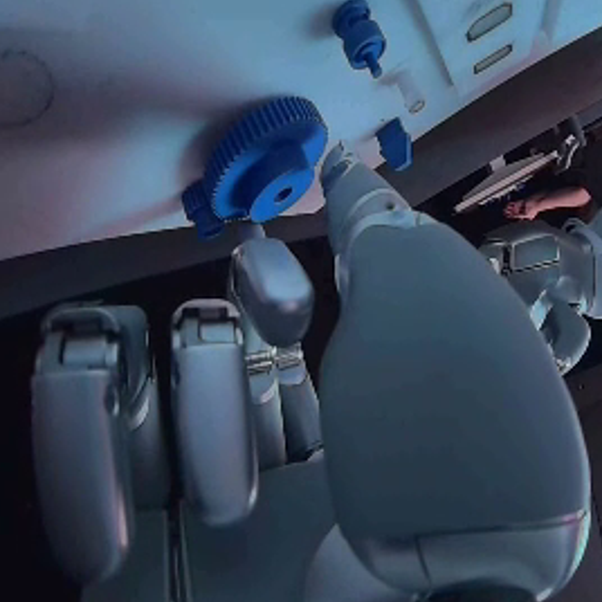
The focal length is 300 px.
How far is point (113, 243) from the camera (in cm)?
16.1
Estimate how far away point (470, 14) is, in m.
0.096
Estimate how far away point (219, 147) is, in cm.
11.8
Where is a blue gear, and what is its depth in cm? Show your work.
Position in the image: (263, 165)
Edge pixels: (215, 212), (316, 111)
Apparent size = √((316 − 215)² + (212 − 111)²) = 143 px
Actual size ≈ 5.8 cm
Distance from the camera = focal length × actual size ÷ apparent size = 300 × 5.8 ÷ 143 = 12.2 cm
